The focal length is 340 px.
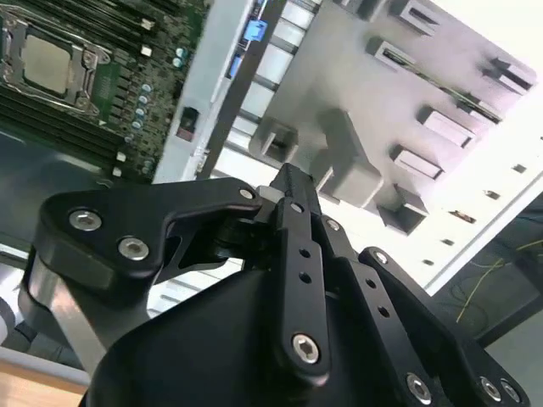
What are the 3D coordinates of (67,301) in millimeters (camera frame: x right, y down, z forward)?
(-44, 22, 72)

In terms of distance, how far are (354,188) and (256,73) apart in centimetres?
17.1

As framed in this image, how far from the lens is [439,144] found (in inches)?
14.04

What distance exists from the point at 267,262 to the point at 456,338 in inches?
2.29

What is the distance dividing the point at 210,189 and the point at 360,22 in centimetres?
26.7

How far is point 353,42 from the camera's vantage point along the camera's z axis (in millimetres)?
310

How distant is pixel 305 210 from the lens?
0.129 metres

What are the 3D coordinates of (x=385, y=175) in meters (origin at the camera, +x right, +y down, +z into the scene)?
(0.131, -0.028, 0.380)

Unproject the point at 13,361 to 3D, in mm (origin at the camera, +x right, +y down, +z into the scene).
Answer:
(-640, 402, 831)

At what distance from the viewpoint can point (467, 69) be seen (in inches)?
12.47

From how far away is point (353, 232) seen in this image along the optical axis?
43.4cm

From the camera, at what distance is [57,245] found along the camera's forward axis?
2.73 inches

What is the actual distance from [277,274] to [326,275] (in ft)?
0.106

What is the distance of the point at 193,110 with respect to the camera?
0.185 meters

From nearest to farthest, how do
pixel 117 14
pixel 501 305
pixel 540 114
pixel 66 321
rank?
pixel 66 321, pixel 117 14, pixel 540 114, pixel 501 305

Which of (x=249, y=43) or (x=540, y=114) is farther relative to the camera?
(x=540, y=114)

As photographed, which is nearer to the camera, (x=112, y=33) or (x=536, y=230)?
(x=112, y=33)

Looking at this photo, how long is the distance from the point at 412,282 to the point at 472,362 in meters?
0.032

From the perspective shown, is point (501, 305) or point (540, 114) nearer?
point (540, 114)

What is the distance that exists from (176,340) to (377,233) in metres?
0.402

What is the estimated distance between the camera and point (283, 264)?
87 mm

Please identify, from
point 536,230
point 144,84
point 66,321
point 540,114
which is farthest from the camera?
point 536,230

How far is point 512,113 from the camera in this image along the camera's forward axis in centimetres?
34.6
